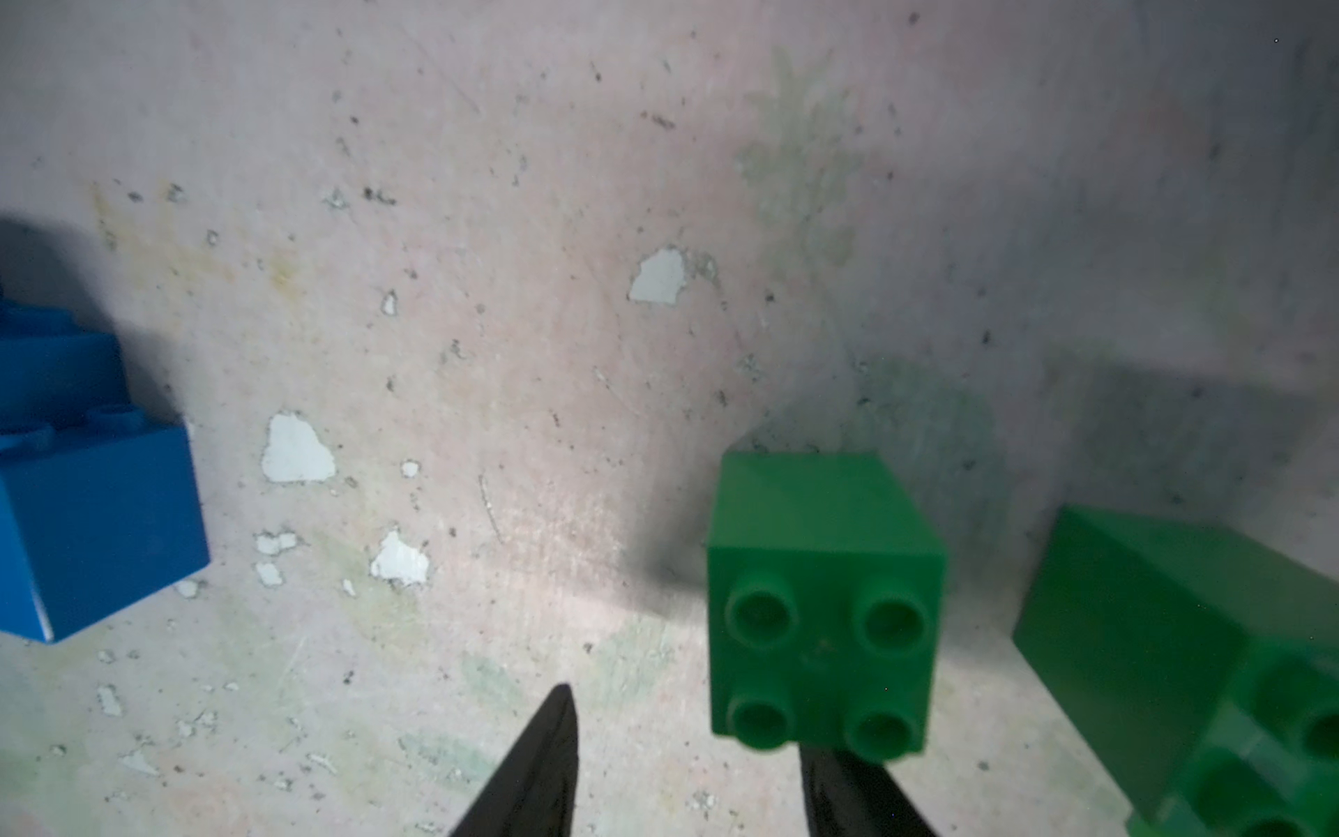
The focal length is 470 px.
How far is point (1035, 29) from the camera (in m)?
0.075
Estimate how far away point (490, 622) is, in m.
0.123
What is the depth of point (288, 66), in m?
0.095
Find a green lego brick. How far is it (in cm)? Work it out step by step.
Position in the image: (825, 553)
Edge pixels: (708, 590), (938, 615)
Apparent size = √((938 − 708)² + (615 − 590)²) = 231 px
Actual size ≈ 2.9 cm
Depth = focal length × actual size ÷ apparent size = 470 × 2.9 ÷ 231 = 5.9 cm
